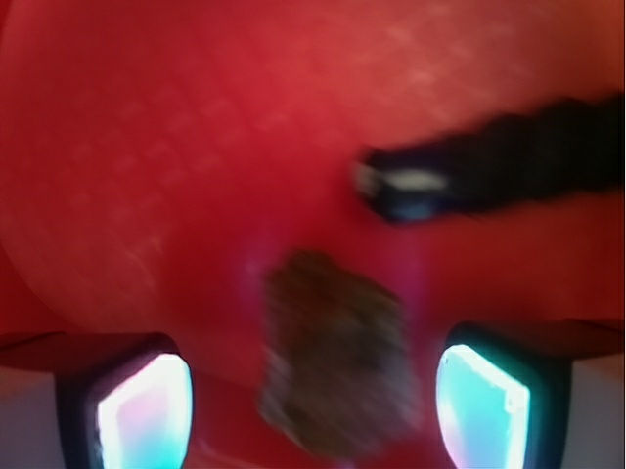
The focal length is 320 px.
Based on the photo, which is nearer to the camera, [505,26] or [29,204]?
[505,26]

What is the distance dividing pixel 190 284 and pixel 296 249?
0.032 m

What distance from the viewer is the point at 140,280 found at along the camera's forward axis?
0.091 m

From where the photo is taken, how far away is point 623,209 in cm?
7.1

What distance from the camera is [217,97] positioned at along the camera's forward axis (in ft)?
0.261

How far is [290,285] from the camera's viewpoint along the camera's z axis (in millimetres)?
79

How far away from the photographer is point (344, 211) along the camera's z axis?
0.081 m

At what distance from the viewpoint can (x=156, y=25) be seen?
0.254 ft

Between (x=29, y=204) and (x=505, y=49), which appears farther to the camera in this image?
(x=29, y=204)

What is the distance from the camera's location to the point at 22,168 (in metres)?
0.088

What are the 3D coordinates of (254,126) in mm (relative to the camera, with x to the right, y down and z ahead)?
(-11, -28, 80)

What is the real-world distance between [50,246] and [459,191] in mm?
113

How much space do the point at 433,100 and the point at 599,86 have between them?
40 mm

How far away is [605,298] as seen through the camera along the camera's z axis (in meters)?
0.077

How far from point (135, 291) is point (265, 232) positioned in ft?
0.140

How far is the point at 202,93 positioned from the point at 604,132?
9.7 cm

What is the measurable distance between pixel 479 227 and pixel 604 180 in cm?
3.1

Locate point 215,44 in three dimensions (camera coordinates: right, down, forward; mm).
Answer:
(-20, -48, 77)

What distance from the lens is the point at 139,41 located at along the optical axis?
0.258 feet

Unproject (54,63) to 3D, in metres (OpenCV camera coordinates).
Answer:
(-0.067, -0.048, 0.081)
